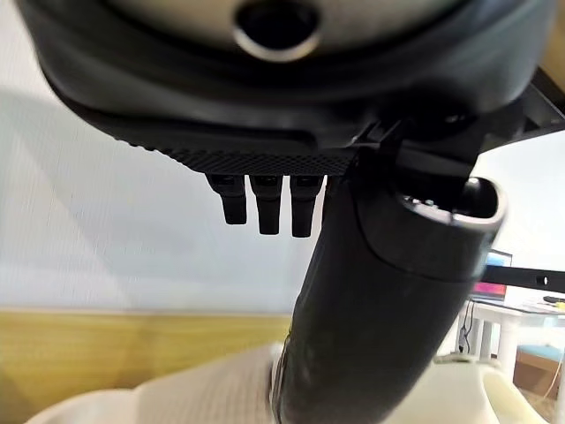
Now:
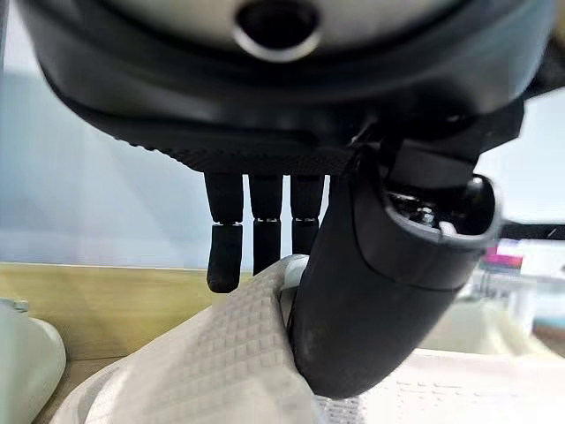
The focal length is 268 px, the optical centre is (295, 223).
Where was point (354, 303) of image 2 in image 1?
on the gripper
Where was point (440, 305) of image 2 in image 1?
on the gripper
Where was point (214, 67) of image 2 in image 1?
on the gripper
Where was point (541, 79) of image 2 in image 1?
moved
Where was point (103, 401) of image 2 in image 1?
out of view
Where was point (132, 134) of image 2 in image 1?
on the gripper
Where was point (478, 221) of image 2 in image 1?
on the gripper
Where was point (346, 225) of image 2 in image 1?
on the gripper
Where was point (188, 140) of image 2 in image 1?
on the gripper
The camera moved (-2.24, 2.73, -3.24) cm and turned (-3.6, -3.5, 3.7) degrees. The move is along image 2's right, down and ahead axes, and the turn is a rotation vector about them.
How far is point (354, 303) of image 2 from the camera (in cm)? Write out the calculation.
In image 1: it moves with the camera, so can't triangulate
Estimated depth: about 6.7 cm
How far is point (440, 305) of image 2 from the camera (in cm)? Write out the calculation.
In image 1: it moves with the camera, so can't triangulate
Estimated depth: about 6.3 cm
